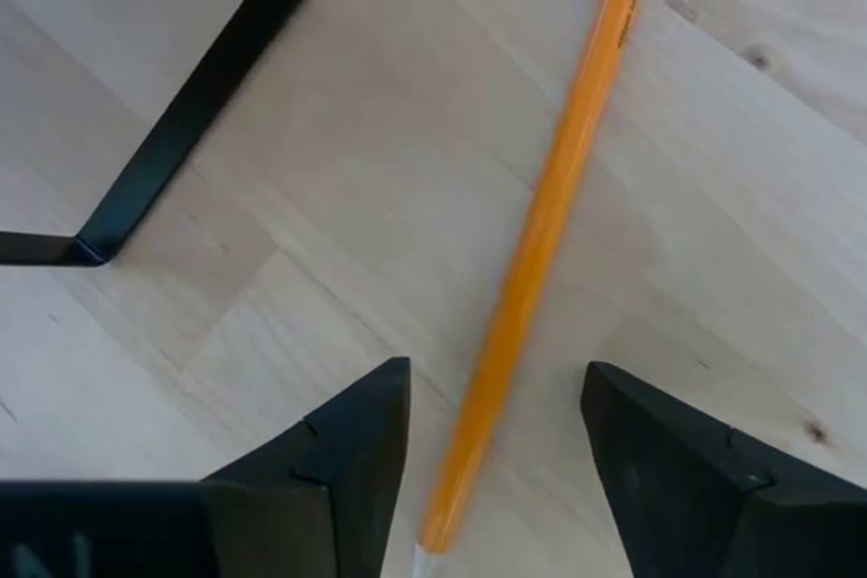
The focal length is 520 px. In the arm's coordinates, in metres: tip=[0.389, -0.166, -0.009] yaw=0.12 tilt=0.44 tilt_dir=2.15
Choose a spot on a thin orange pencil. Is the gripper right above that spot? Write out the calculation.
Thin orange pencil: at (538, 257)
Going straight down, the gripper lands at: (503, 385)
Offset right in the picture ≈ 0.007 m
Offset up in the picture ≈ 0.026 m
Picture right, in the arm's axes = (cos(yaw), sin(yaw)) = (cos(0.12), sin(0.12)) = (0.993, 0.120)
Picture up, in the arm's axes = (-sin(yaw), cos(yaw)) = (-0.120, 0.993)
Move = offset right × picture right + offset up × picture up = 0.007 × (0.993, 0.120) + 0.026 × (-0.120, 0.993) = (0.004, 0.027) m
New position = tip + move = (0.389, -0.166) + (0.004, 0.027) = (0.393, -0.139) m
Length of the move = √(0.004² + 0.027²) = 0.027 m
Lined up (within 0.02 m)? 0.027 ≥ 0.02, so no
